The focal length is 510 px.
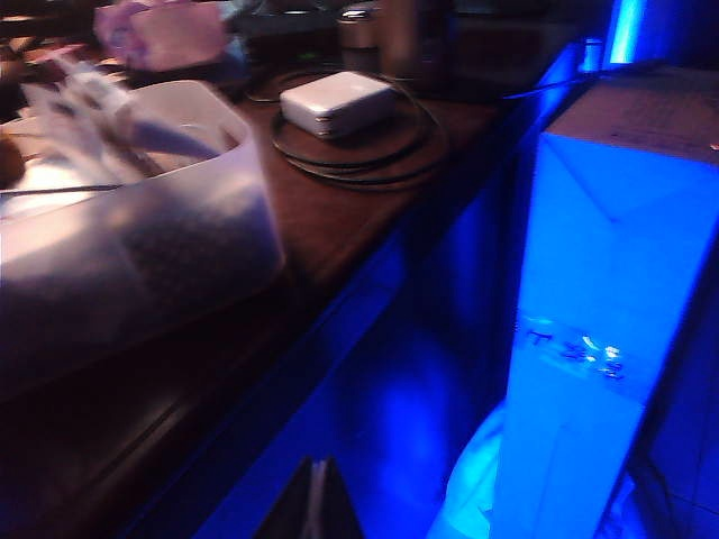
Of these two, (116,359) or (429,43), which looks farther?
(429,43)

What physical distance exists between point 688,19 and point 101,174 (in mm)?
668

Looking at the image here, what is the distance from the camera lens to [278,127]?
48.6 cm

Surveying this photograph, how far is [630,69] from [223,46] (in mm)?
439

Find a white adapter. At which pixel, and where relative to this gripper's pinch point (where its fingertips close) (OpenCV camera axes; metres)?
(335, 101), offset (-0.018, -0.182, 0.351)

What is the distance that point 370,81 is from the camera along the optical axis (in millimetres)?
481

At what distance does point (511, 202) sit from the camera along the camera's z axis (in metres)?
0.777

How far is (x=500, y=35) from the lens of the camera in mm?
648

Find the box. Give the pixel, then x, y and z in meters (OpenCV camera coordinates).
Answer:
(170,225), at (-0.094, -0.021, 0.247)

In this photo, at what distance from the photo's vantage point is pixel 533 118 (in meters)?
0.527

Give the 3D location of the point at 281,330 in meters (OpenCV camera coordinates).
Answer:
(-0.045, 0.034, 0.274)

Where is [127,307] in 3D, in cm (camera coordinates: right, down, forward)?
(-11.9, 2.0, 25.7)

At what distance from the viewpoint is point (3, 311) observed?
22.8cm

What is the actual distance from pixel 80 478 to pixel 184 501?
4.5 cm

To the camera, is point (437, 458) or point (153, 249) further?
point (437, 458)

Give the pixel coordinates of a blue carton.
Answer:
[618,282]

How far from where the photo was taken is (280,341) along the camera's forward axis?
0.272 m

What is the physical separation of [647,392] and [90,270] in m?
0.395

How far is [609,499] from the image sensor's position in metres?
0.510

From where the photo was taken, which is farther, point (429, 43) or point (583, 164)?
point (429, 43)
